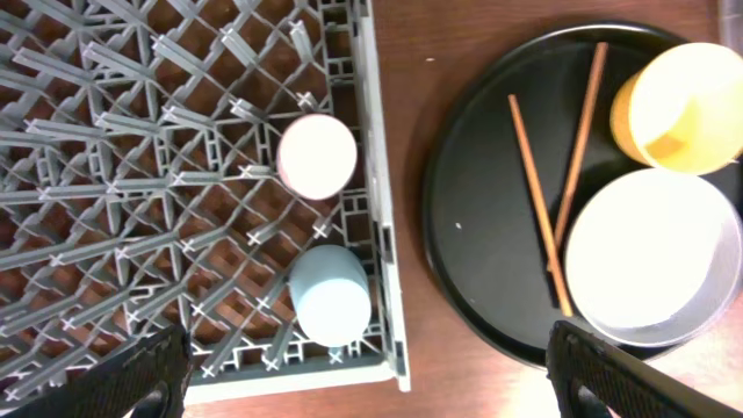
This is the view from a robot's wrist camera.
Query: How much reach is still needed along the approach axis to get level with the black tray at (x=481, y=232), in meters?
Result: 0.277 meters.
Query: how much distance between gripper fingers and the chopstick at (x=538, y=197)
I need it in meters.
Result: 0.345 meters.
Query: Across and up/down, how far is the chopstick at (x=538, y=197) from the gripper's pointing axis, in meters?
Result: 0.172 meters to the right, 0.088 meters down.
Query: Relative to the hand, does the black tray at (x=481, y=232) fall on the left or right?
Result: Right.
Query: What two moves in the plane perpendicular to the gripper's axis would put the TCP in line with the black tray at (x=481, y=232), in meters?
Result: 0.115 meters to the right, 0.125 meters down.
